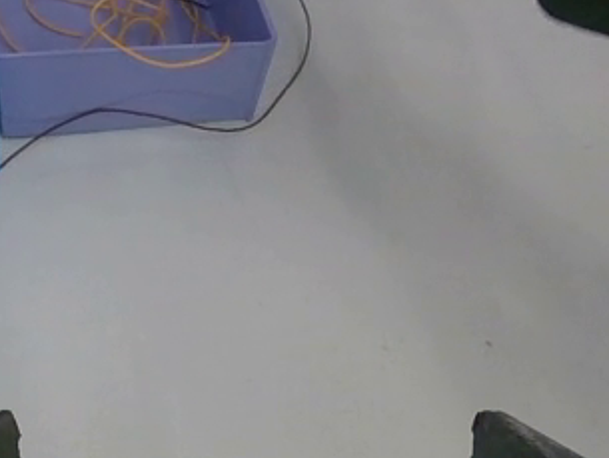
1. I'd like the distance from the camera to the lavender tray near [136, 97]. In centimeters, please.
I'd say 48.9 centimeters.
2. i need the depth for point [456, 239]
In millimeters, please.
Somewhere near 534 millimeters.
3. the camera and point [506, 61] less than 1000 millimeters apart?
yep
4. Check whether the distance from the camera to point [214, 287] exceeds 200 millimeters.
yep
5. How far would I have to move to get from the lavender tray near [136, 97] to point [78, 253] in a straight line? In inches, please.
I get 4.1 inches.
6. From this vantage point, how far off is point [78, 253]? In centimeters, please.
Close to 45.5 centimeters.
